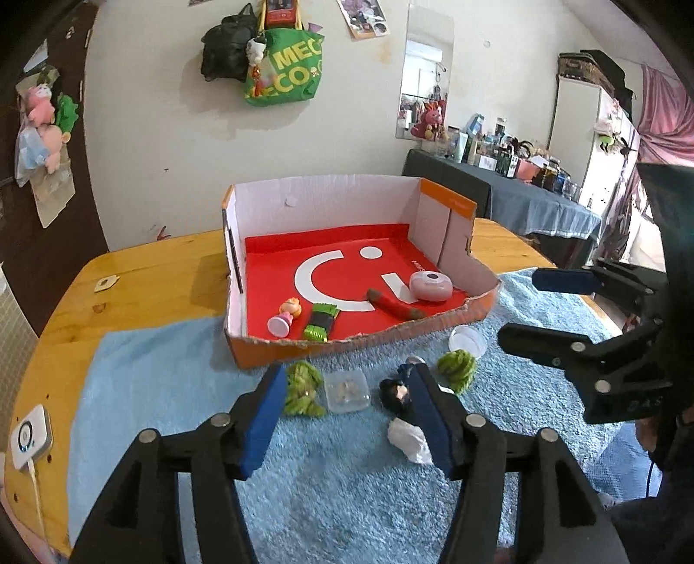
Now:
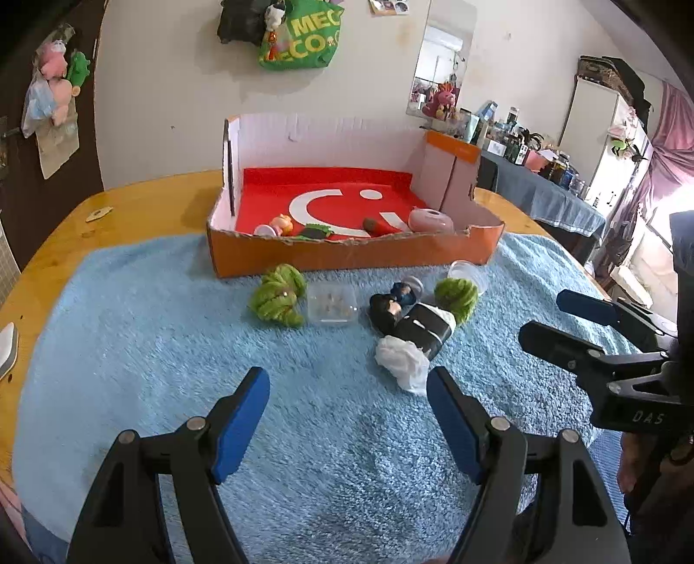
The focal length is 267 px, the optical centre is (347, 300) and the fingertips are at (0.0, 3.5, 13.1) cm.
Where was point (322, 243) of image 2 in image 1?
[333, 343]
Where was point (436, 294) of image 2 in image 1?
[438, 369]
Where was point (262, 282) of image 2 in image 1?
[286, 385]
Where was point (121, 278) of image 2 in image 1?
[146, 369]
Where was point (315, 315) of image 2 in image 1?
[334, 404]
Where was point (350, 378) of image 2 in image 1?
[368, 457]
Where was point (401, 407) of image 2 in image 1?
[411, 475]
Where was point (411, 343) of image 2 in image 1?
[417, 428]
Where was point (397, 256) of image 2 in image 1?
[401, 335]
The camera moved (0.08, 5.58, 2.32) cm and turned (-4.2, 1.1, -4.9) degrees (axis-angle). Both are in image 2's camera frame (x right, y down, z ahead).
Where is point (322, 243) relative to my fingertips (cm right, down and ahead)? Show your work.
In image 1: (333, 343)
Lens distortion: small
With the camera's turn undone = (333, 343) rotated by (4.2, -1.1, 4.9) degrees = (325, 322)
Disparity in y = 322 - 243 = 79 px
Pixels from centre = 322 - 300 = 22 px
Depth = (focal length * move down - pixels from centre * move ahead) / disparity = (267 * 5.58 - 22 * 2.32) / 79 = (1489.86 - 51.04) / 79 = 1438.82 / 79 = 18.2 cm
Right of the camera = (x - centre x) * depth / focal length = (322 - 347) * 18.2 / 267 = -1.7 cm
Down from the camera = (y - centre y) * depth / focal length = (243 - 300) * 18.2 / 267 = -3.9 cm
Offset = (right, down, depth) - fingertips = (-1.7, -3.9, 18.2) - (0.0, 3.5, 13.1) = (-1.7, -7.4, 5.1) cm
Would the fingertips close on that exact spot? no
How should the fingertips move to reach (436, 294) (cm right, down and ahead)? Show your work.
In image 1: (438, 369)
Lens distortion: too large to triangulate
Depth by eye: about 20.7 cm
Right of the camera: about 7.2 cm
Down from the camera: about -0.4 cm
Offset = (right, down, depth) - fingertips = (7.2, -0.4, 20.7) - (0.0, 3.5, 13.1) = (7.2, -3.9, 7.6) cm
Would the fingertips close on that exact spot? no
